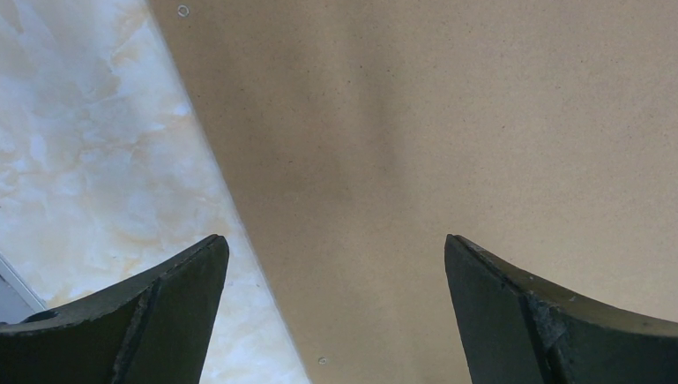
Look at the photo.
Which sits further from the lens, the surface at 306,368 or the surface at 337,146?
the surface at 306,368

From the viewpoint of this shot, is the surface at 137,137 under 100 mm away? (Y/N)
N

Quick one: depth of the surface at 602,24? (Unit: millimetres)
181 mm

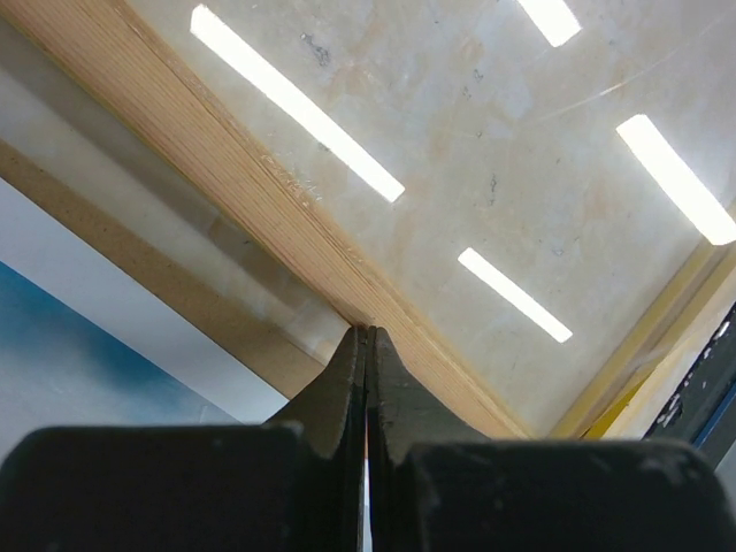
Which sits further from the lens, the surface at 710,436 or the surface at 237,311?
the surface at 710,436

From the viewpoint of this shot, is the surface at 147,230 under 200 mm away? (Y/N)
Y

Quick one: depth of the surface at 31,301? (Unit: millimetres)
116 mm

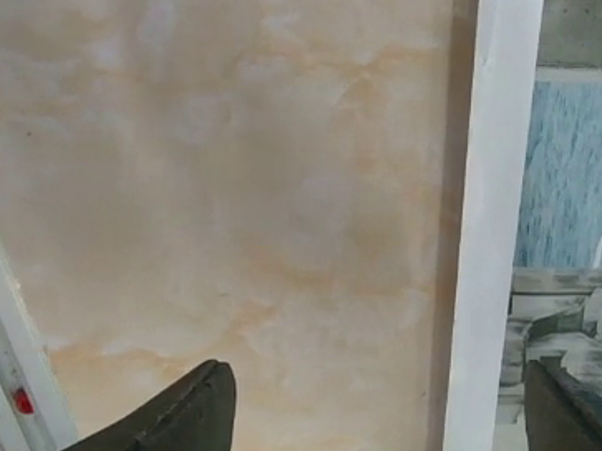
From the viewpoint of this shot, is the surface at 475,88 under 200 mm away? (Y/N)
Y

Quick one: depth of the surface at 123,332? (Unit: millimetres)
199 mm

